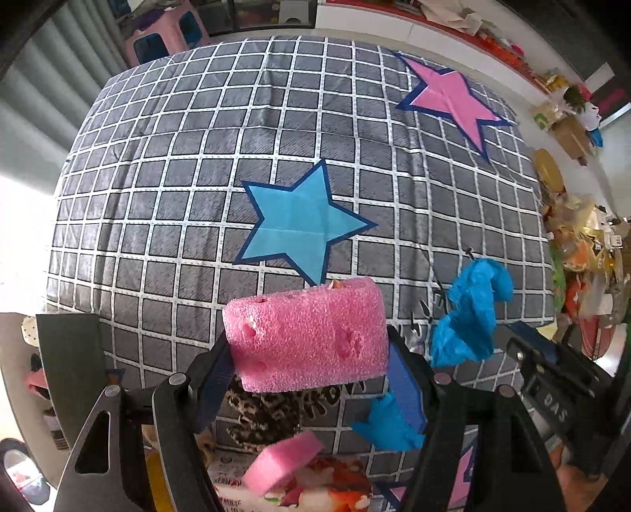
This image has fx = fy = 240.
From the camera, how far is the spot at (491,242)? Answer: Around 9.3 inches
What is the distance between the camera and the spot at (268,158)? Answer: Around 9.0 inches
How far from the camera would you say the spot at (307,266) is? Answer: Around 8.7 inches
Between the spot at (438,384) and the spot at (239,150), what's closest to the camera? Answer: The spot at (438,384)
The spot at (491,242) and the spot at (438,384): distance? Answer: Around 10.1 inches
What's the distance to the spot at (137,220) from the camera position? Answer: Around 8.4 inches
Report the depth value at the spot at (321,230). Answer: Around 8.9 inches
